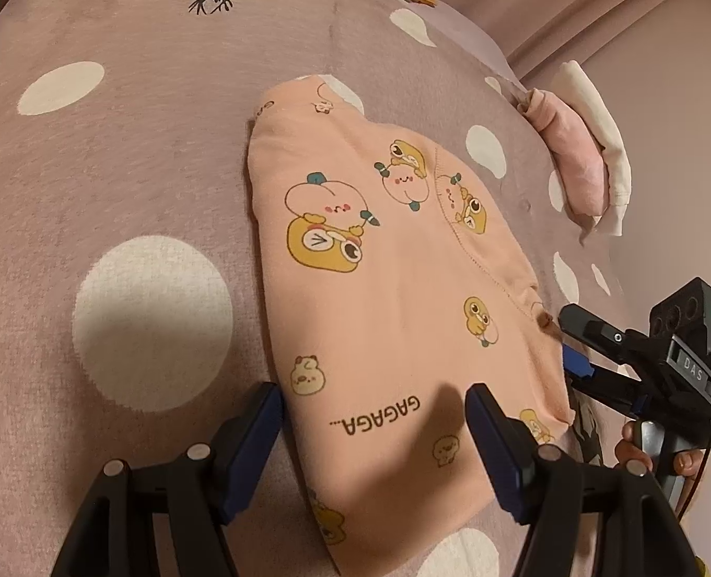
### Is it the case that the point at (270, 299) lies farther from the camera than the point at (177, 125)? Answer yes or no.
No

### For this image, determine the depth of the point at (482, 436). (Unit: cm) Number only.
9.2

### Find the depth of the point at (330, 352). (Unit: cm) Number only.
11.0

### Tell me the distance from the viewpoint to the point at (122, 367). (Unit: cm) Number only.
9.0

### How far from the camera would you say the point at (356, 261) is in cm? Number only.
13.0

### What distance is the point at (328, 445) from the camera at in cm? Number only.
9.9

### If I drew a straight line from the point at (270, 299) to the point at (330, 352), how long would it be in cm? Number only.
3.2

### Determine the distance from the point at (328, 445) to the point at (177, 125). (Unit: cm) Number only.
18.0

